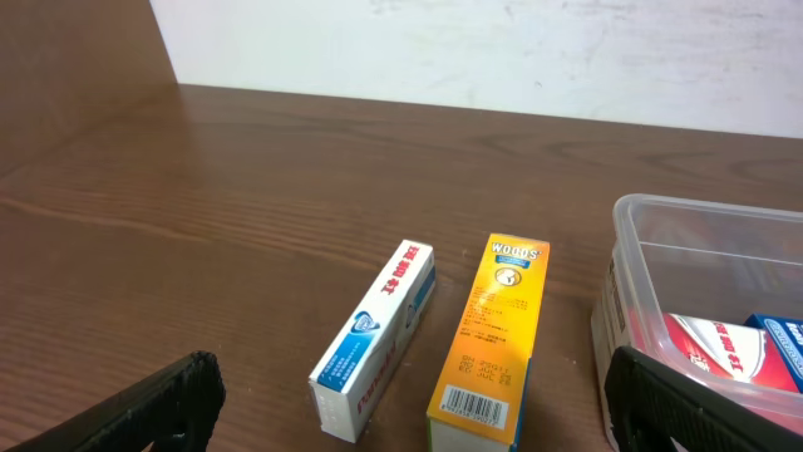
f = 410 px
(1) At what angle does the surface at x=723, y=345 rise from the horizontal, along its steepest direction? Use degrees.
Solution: 36
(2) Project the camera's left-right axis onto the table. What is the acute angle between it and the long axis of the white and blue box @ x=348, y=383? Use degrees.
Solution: 65
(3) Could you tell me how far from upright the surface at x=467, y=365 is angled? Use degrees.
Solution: 86
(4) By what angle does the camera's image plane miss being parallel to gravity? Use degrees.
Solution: 39
